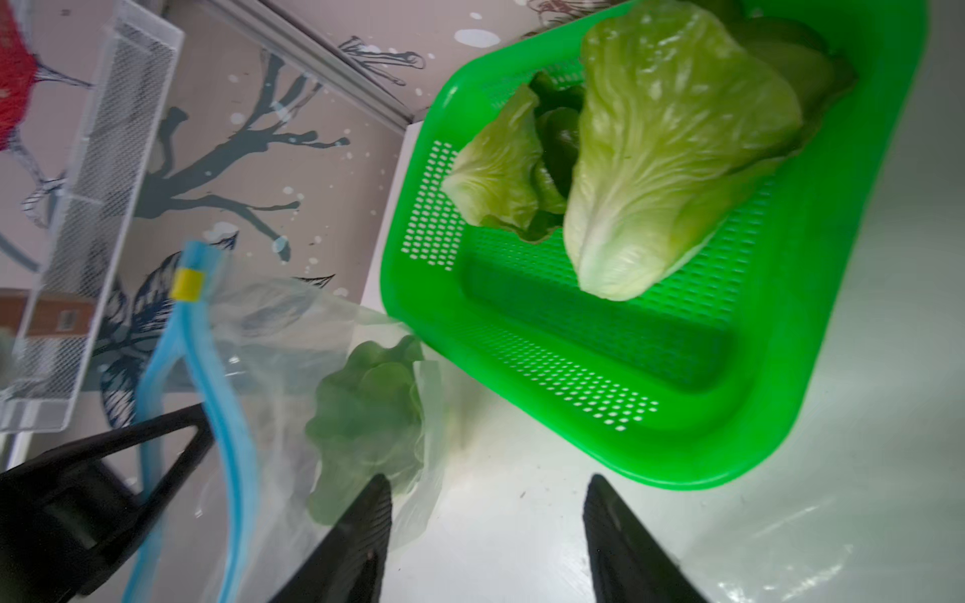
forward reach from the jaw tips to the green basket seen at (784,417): 0.046 m
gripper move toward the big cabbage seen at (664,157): right by 0.090 m, up by 0.071 m, forward by 0.121 m
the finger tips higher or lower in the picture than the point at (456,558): higher
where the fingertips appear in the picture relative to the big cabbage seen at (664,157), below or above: below
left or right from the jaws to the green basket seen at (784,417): right
